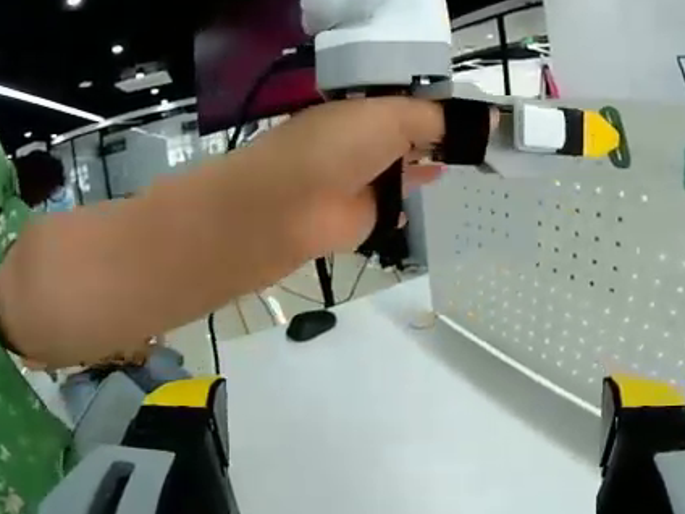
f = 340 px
the point at [551, 309]/the point at [482, 333] closer to camera: point at [551, 309]
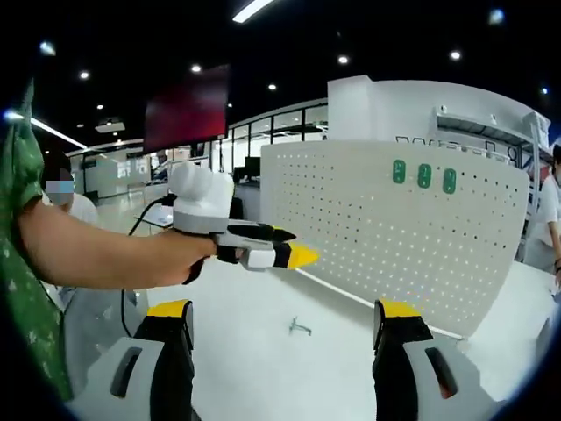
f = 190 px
the point at [231, 302]/the point at [358, 346] closer to camera: point at [358, 346]
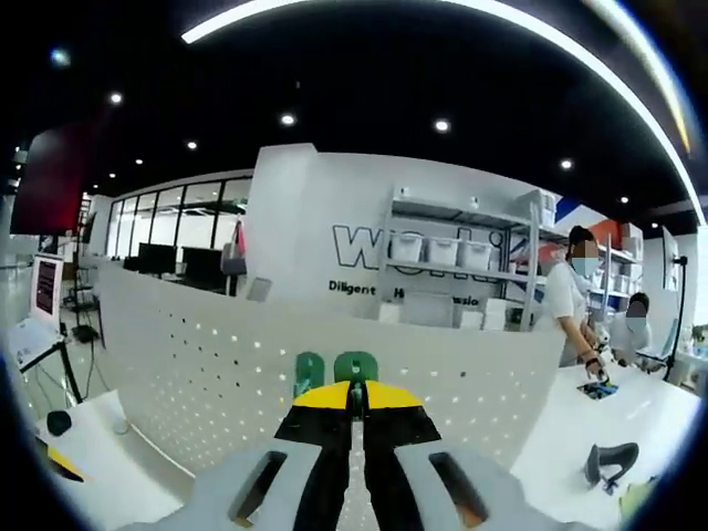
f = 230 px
the point at [518, 262]/the point at [347, 364] closer to camera: point at [347, 364]
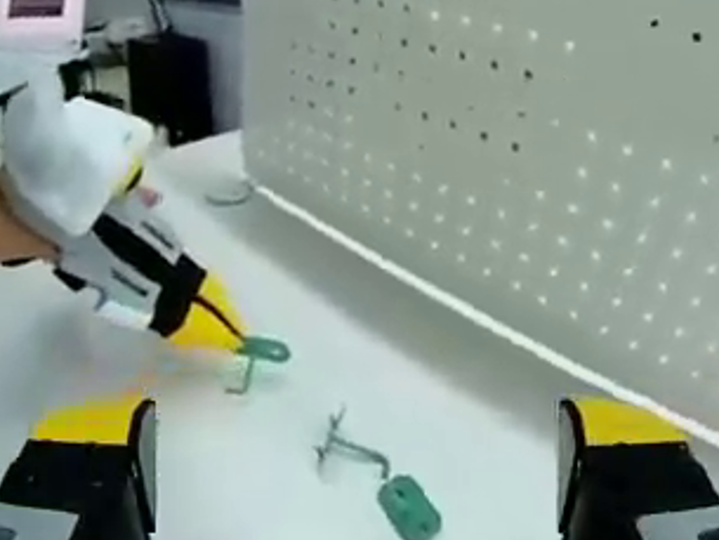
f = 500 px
the point at [74, 236]/the point at [239, 347] closer to camera: point at [74, 236]
